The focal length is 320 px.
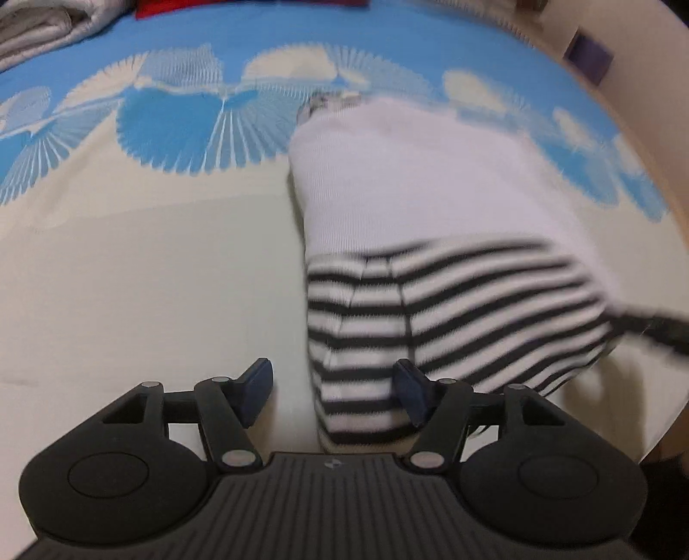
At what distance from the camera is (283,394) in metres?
0.180

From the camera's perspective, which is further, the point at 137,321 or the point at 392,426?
the point at 137,321

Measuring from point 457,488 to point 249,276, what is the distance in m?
0.183

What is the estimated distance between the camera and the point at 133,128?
0.803ft

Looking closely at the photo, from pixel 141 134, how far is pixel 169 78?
0.384ft

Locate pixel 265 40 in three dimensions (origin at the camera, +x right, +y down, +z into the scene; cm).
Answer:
(-10.5, -37.0, 35.9)

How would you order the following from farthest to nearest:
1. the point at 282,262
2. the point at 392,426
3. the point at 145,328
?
the point at 282,262
the point at 145,328
the point at 392,426

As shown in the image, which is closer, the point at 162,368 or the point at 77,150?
the point at 162,368

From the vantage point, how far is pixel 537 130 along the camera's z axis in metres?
0.401

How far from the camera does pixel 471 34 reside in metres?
0.581

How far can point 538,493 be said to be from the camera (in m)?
0.043

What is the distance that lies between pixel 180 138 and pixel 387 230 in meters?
0.218

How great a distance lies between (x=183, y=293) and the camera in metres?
0.193

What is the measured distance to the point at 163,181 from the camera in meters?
0.226

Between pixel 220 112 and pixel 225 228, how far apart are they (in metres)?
0.150

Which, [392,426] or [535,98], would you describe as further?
[535,98]

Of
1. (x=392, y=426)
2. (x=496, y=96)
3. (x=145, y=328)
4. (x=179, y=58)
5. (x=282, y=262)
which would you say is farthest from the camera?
(x=496, y=96)

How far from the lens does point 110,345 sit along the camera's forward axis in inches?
6.61

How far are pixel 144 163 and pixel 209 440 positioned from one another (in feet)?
0.857

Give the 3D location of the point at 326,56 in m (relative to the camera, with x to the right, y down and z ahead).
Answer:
(-0.013, -0.327, 0.360)

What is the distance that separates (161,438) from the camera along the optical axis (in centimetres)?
6.1

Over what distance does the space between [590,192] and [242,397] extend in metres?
0.542

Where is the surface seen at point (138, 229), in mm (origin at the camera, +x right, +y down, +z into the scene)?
(-148, -45, 204)
